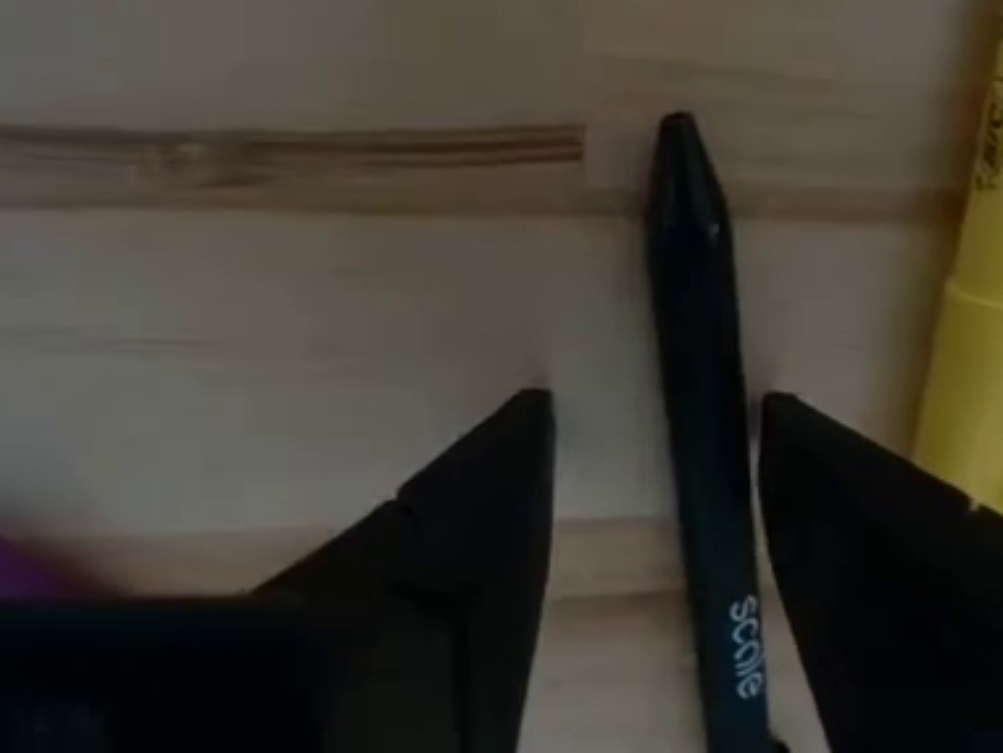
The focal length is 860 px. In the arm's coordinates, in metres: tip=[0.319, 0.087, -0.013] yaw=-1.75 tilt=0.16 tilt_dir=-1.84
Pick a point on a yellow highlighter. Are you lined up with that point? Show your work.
Yellow highlighter: pixel (983, 406)
Going straight down, the gripper lands at: (666, 434)
Error right in the image ~ 0.036 m
Error up in the image ~ 0.007 m
Image right, in the arm's axes = (cos(yaw), sin(yaw)) = (cos(-1.75), sin(-1.75)) = (-0.178, -0.984)
Image up, in the arm's axes = (-sin(yaw), cos(yaw)) = (0.984, -0.178)
Move = error right * image right + error up * image up = 0.036 * (-0.178, -0.984) + 0.007 * (0.984, -0.178) = (0.000, -0.037) m
New position = tip + move = (0.319, 0.087) + (0.000, -0.037) = (0.319, 0.050) m
Length of the move = sqrt(0.000**2 + (-0.037)**2) = 0.037 m
Lined up (within 0.02 m)? 0.037 >= 0.02, so no
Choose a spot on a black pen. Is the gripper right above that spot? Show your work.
Black pen: pixel (691, 238)
Going straight down, the gripper lands at: (666, 434)
Error right in the image ~ 0.000 m
Error up in the image ~ 0.028 m
Image right, in the arm's axes = (cos(yaw), sin(yaw)) = (cos(-1.75), sin(-1.75)) = (-0.178, -0.984)
Image up, in the arm's axes = (-sin(yaw), cos(yaw)) = (0.984, -0.178)
Move = error right * image right + error up * image up = 0.000 * (-0.178, -0.984) + 0.028 * (0.984, -0.178) = (0.028, -0.005) m
New position = tip + move = (0.319, 0.087) + (0.028, -0.005) = (0.347, 0.082) m
Length of the move = sqrt(0.028**2 + (-0.005)**2) = 0.028 m
Lined up (within 0.02 m)? 0.028 >= 0.02, so no
